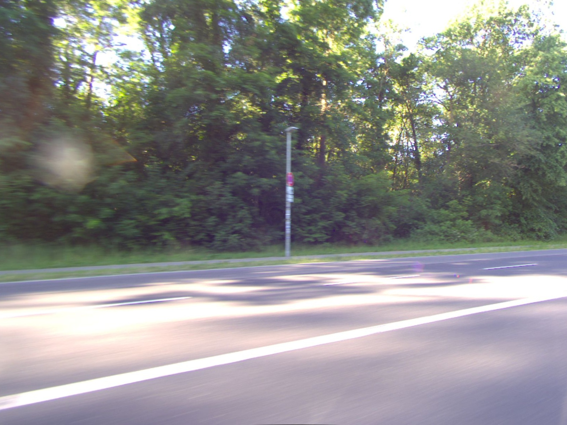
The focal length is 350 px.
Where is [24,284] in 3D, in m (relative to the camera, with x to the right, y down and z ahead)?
(-5.30, 1.42, 7.39)

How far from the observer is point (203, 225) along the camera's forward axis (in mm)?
17344

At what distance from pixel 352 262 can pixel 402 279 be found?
2694 millimetres

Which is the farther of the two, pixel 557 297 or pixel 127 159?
pixel 127 159

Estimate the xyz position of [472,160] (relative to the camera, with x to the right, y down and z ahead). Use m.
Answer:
(16.17, -4.23, 29.17)

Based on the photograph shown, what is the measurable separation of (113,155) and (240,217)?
5807mm

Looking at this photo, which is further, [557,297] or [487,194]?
[487,194]

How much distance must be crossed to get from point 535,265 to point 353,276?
21.3 feet

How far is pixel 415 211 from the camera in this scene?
23.3 metres

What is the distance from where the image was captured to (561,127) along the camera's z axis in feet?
84.8

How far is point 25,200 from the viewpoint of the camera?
45.9ft

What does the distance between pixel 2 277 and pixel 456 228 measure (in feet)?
76.0

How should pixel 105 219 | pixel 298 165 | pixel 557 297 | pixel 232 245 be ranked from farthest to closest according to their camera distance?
pixel 298 165, pixel 232 245, pixel 105 219, pixel 557 297

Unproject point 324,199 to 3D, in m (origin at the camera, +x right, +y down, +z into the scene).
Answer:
(2.27, -0.69, 19.45)

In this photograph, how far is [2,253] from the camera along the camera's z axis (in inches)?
485

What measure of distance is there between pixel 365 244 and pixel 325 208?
2896 millimetres

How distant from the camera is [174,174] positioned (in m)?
15.9

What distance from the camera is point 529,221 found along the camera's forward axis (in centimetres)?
2668

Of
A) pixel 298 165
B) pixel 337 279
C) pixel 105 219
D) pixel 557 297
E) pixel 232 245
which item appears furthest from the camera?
pixel 298 165

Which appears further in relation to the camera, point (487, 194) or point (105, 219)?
point (487, 194)

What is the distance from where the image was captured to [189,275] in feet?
27.7

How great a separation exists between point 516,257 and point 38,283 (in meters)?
14.9

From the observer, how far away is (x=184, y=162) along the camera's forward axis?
17.8 m
